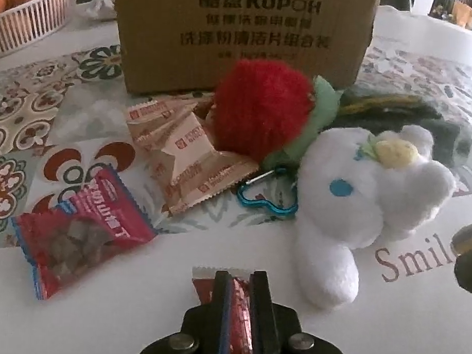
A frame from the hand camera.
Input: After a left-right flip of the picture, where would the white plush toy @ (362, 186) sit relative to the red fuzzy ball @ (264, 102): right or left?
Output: left
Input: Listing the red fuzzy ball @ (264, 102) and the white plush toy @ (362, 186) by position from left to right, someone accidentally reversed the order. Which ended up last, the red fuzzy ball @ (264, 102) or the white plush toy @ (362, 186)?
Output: the red fuzzy ball
